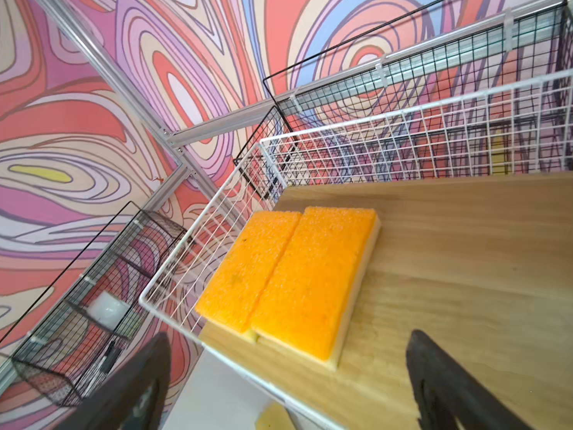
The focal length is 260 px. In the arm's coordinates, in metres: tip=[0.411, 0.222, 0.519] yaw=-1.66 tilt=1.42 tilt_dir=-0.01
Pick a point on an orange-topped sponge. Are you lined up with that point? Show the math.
Orange-topped sponge: pixel (231, 295)
Where the gripper would land if lowered straight down: (361, 424)
Gap right in the picture ≈ -0.091 m
Gap up in the picture ≈ 0.091 m
Picture right, in the arm's axes = (cos(yaw), sin(yaw)) = (cos(-1.66), sin(-1.66)) = (-0.089, -0.996)
Picture up, in the arm's axes = (-sin(yaw), cos(yaw)) = (0.996, -0.089)
Move = gap right * picture right + gap up * picture up = -0.091 * (-0.089, -0.996) + 0.091 * (0.996, -0.089) = (0.099, 0.083) m
New position = tip + move = (0.411, 0.222) + (0.099, 0.083) = (0.510, 0.305) m
Distance to move = sqrt(0.099^2 + 0.083^2) = 0.129 m
Lined up (within 0.02 m)? 0.129 >= 0.02, so no
